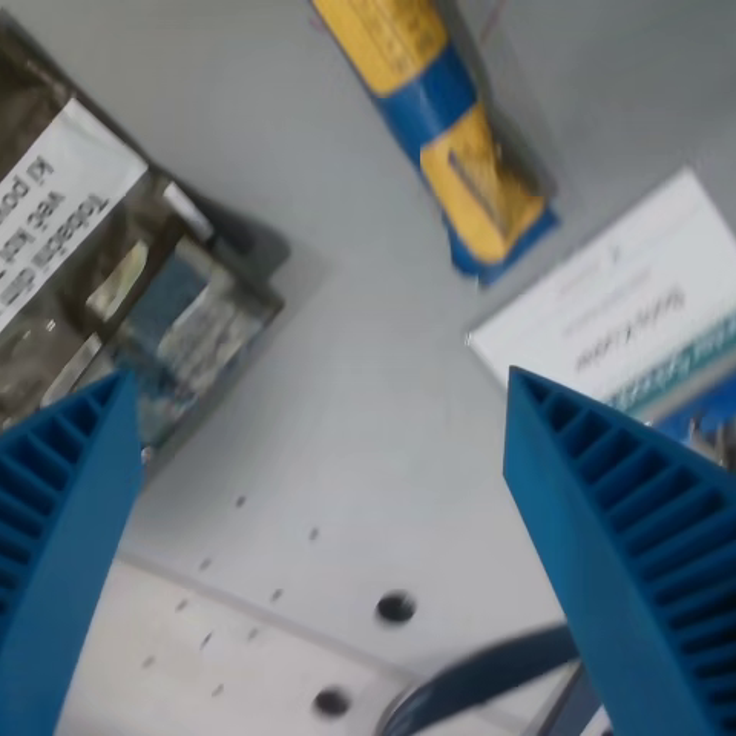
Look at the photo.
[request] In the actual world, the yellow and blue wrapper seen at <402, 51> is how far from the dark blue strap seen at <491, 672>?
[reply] 28.4 centimetres.
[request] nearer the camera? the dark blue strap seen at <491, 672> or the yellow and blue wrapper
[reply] The yellow and blue wrapper.
